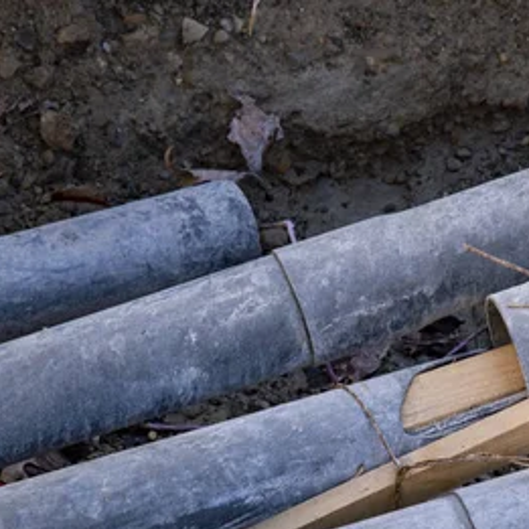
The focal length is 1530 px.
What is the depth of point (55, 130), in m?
4.883
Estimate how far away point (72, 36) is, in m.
4.910
